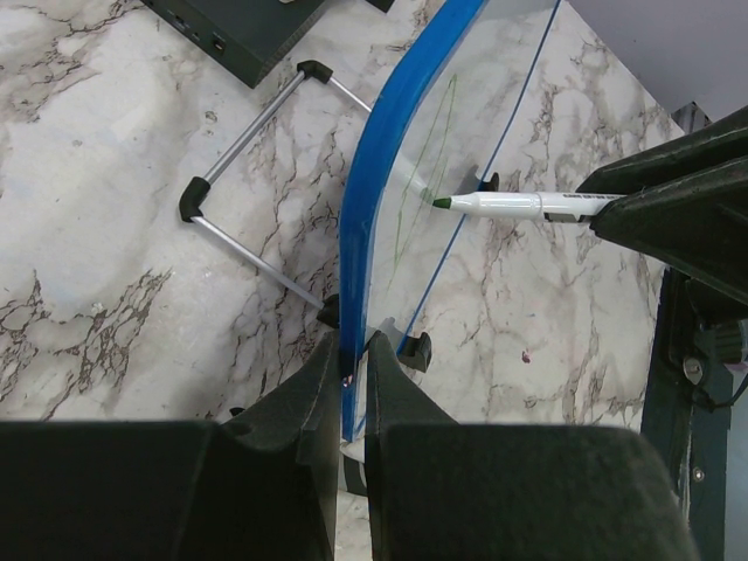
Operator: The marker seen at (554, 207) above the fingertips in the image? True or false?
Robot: True
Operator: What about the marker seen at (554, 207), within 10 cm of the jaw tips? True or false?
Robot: True
